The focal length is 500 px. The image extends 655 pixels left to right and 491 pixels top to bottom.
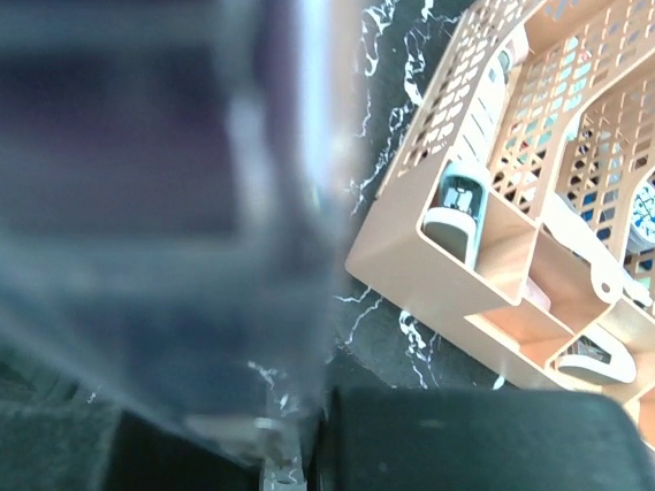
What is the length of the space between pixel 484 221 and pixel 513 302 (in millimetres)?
65

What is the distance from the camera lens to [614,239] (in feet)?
1.265

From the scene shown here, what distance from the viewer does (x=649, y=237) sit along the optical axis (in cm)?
41.9

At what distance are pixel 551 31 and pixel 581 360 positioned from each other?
0.314 meters

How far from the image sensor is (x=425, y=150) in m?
0.371

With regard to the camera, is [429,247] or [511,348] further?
[511,348]

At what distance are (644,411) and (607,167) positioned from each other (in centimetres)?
22.2

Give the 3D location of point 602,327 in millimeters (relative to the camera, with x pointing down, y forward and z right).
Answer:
(65, 397, 218)

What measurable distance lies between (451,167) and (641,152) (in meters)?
0.223

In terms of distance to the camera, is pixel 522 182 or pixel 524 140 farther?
pixel 524 140

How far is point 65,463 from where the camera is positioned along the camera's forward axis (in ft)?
0.099

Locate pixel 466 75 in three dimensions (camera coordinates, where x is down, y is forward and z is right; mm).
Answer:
(-131, 391, 107)

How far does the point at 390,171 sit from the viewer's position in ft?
1.327

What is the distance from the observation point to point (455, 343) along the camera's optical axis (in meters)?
0.387

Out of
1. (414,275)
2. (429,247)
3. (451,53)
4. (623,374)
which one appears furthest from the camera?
(451,53)

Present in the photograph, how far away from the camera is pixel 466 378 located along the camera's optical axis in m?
0.387

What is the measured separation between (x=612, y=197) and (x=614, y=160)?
47 mm

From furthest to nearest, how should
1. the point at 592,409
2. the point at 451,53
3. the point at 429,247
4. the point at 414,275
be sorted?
the point at 451,53 > the point at 414,275 > the point at 429,247 > the point at 592,409

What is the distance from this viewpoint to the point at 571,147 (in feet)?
1.689

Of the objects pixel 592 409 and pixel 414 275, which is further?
pixel 414 275

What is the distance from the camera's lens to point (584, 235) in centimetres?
34.7

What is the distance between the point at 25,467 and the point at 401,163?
38.3 centimetres

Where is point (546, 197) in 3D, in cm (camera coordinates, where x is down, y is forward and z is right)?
(-3.3, 35.1, 15.2)
